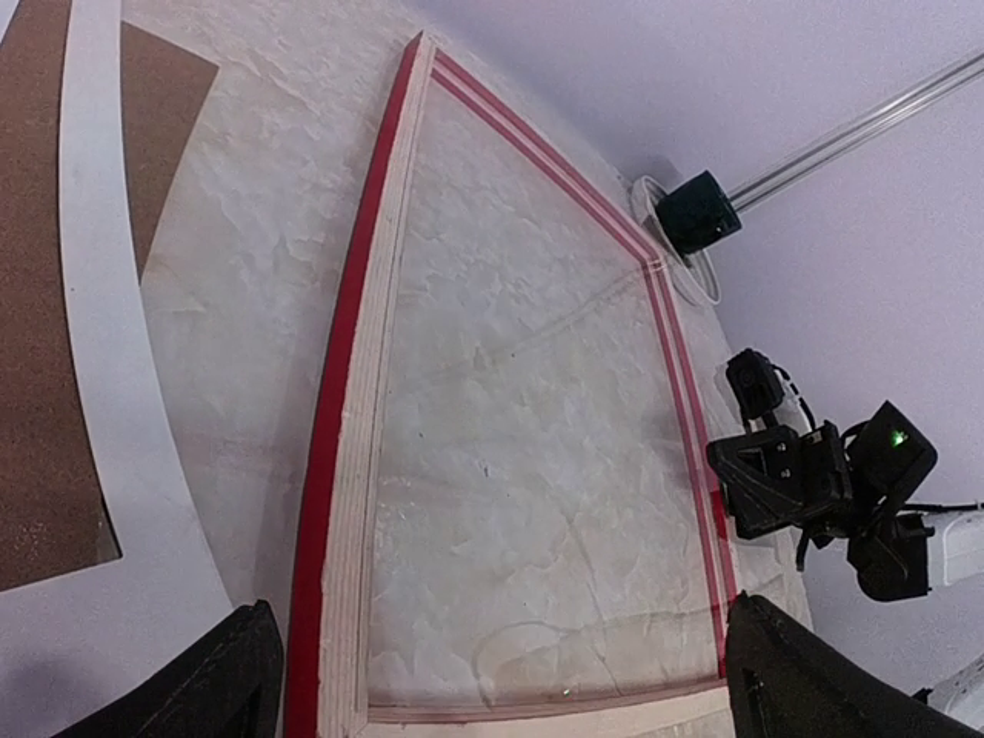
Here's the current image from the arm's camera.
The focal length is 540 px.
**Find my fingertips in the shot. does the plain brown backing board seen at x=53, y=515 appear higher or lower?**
In the shot, the plain brown backing board seen at x=53, y=515 appears higher than the fingertips.

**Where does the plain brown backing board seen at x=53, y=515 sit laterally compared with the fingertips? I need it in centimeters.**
Roughly 11 cm left for the plain brown backing board seen at x=53, y=515.

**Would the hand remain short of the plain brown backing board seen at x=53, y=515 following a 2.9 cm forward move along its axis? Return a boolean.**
false

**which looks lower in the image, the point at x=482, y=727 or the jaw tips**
In the image, the point at x=482, y=727 appears lower than the jaw tips.

